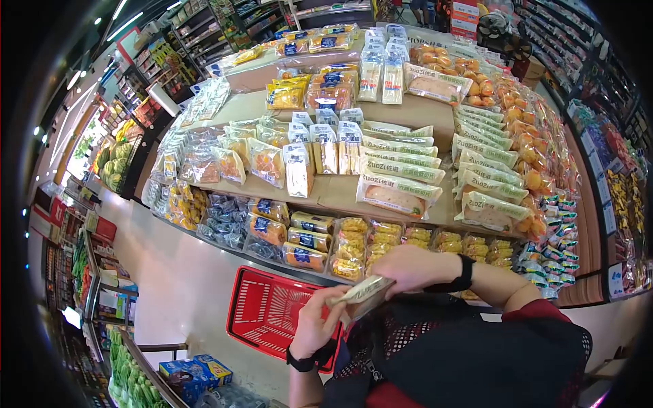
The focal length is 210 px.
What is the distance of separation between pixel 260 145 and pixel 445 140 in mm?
523

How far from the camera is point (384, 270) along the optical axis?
1.084ft

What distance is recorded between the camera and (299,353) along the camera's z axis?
0.290 meters

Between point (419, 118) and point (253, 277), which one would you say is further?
point (253, 277)

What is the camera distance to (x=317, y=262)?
621 millimetres

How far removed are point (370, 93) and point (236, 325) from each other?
1030 millimetres

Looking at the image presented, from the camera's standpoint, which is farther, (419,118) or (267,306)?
(267,306)

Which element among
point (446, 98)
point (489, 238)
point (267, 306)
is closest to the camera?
point (446, 98)

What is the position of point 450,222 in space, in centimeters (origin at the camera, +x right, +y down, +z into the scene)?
(27.4, 2.5, 48.7)

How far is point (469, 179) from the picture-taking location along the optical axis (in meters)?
0.422

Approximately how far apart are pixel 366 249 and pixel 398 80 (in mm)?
491

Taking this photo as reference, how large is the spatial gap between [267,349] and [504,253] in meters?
0.924

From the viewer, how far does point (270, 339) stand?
0.752 metres

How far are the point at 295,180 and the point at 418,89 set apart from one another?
44.4cm

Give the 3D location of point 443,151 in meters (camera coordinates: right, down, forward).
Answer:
(0.280, -0.172, 0.523)

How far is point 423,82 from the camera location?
0.480 metres

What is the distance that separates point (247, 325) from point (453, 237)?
36.64 inches

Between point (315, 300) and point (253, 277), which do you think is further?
point (253, 277)

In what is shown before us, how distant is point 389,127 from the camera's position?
1.680 ft

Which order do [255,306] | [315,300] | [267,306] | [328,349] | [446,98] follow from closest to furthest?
[315,300], [328,349], [446,98], [255,306], [267,306]

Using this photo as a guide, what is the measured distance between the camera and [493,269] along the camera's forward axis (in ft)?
0.853

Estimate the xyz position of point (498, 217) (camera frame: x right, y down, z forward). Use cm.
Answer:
(38.2, 1.3, 41.2)

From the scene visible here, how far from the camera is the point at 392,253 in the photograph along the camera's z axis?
0.334 metres
